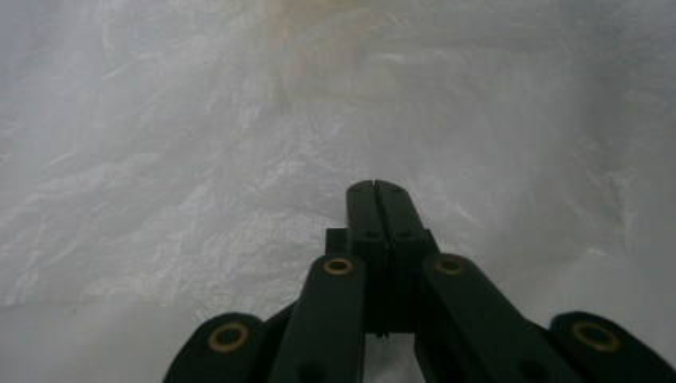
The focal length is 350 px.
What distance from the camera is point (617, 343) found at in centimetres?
5.5

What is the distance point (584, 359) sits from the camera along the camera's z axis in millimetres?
53

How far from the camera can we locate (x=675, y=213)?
0.374 ft

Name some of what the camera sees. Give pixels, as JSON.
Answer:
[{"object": "film", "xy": [198, 160]}]

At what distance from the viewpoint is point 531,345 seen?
0.051 meters

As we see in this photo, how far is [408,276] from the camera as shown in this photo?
3.07 inches

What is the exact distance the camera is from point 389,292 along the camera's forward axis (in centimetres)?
8.0
